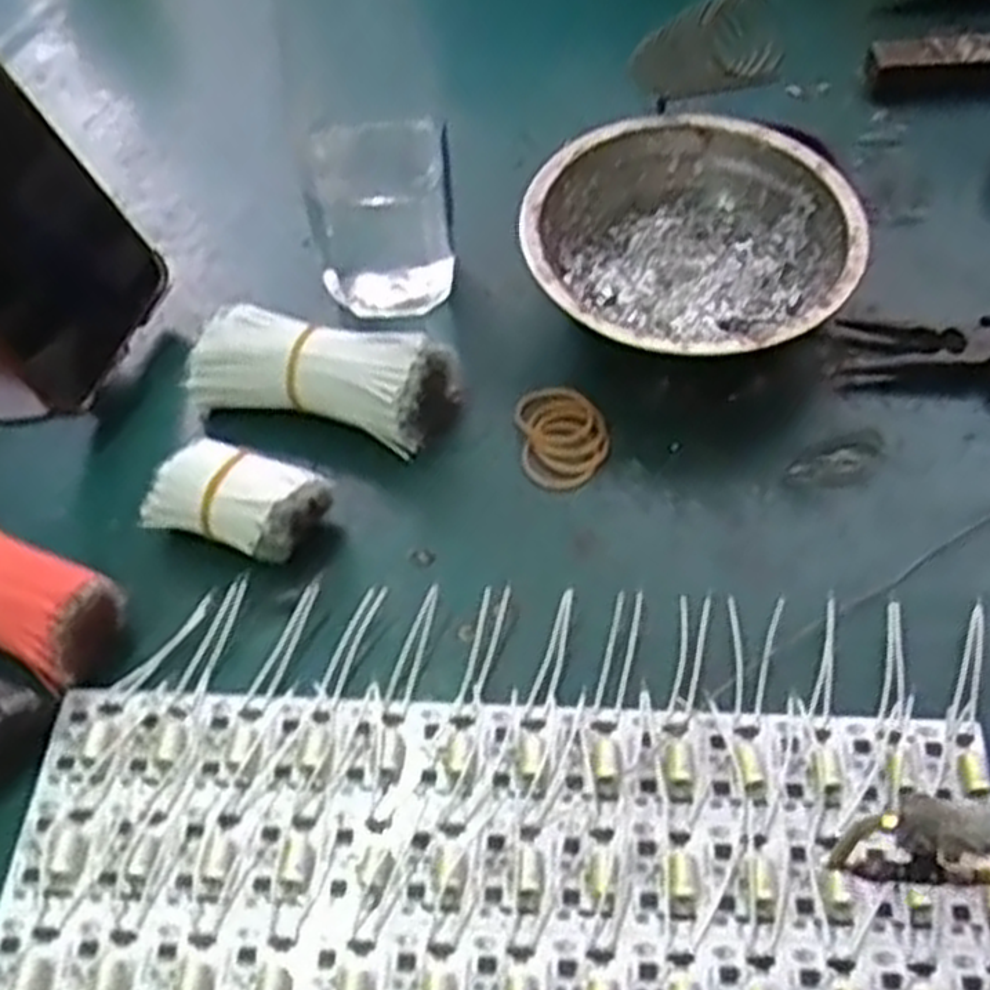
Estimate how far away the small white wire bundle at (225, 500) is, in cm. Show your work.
Edges: (154, 474), (320, 522)
True size ≈ 5.8 cm
Size in the image = √((320 − 154)² + (522 − 474)²) = 173 px
Focal length ≈ 1100 px
Distance from the camera = focal length × true size ÷ size in the image = 1100 × 5.8 ÷ 173 = 36.9 cm
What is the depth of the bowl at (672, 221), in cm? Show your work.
Edges: (517, 234), (869, 234)
True size ≈ 13.9 cm
Size in the image = 869 − 517 = 352 px
Distance from the camera = focal length × true size ÷ size in the image = 1100 × 13.9 ÷ 352 = 43.4 cm
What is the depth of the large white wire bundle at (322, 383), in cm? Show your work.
Edges: (191, 350), (457, 408)
True size ≈ 10.1 cm
Size in the image = √((457 − 191)² + (408 − 350)²) = 272 px
Distance from the camera = focal length × true size ÷ size in the image = 1100 × 10.1 ÷ 272 = 40.8 cm
